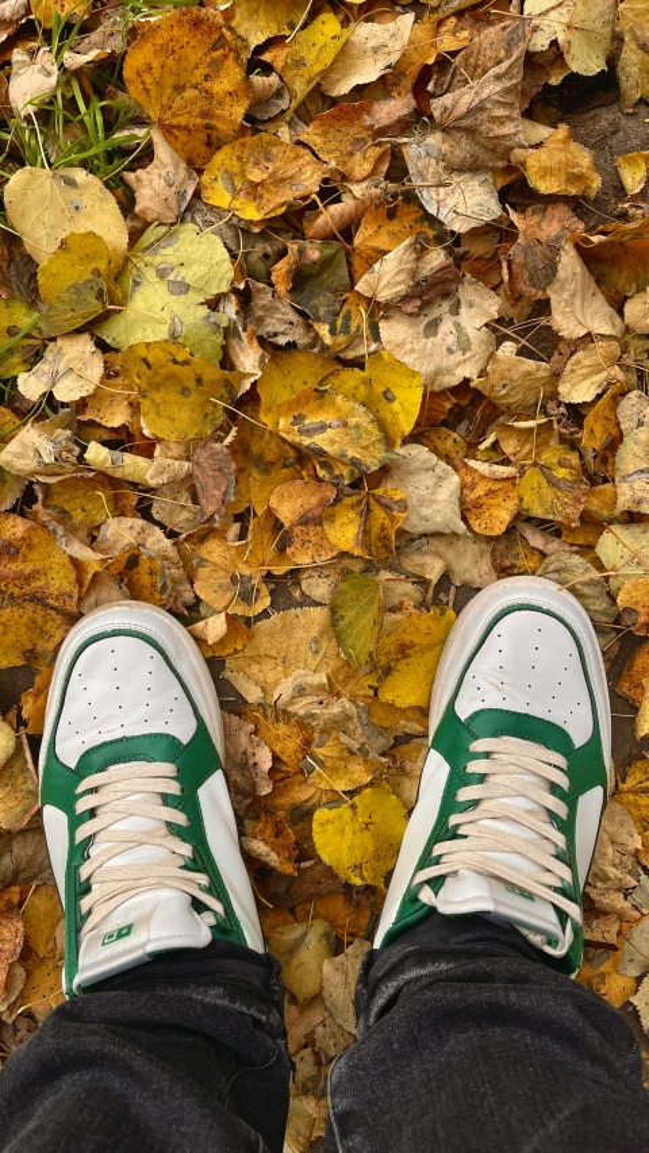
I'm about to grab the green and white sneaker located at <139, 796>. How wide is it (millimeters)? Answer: Best guess: 119 mm.
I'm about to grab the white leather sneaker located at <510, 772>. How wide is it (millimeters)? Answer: Best guess: 120 mm.
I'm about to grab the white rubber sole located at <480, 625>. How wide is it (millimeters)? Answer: Best guess: 101 mm.
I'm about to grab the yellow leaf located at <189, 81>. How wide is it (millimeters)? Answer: Best guess: 93 mm.
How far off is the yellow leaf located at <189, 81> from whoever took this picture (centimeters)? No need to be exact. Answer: Roughly 60 cm.
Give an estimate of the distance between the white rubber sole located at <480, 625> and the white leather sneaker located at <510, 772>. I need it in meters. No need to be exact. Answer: About 0.10 m apart.
